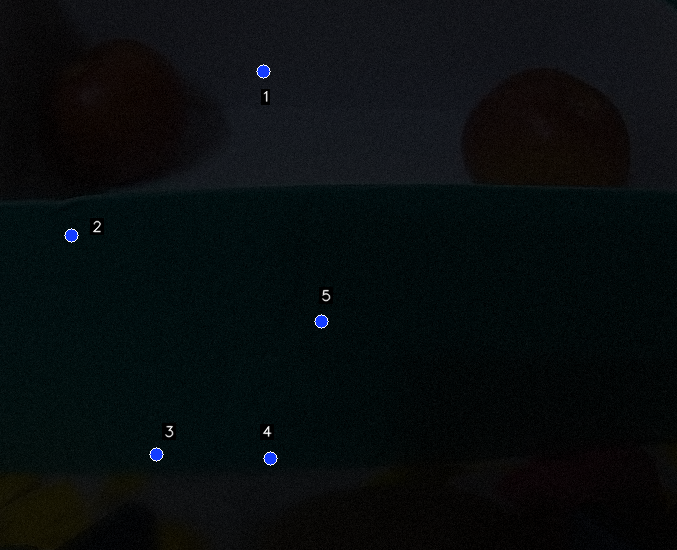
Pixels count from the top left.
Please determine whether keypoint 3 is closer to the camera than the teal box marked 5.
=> no
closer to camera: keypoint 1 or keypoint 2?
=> keypoint 2
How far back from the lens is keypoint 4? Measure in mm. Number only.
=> 202
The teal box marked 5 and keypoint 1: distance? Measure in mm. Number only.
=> 212
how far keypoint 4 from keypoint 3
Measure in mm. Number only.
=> 34
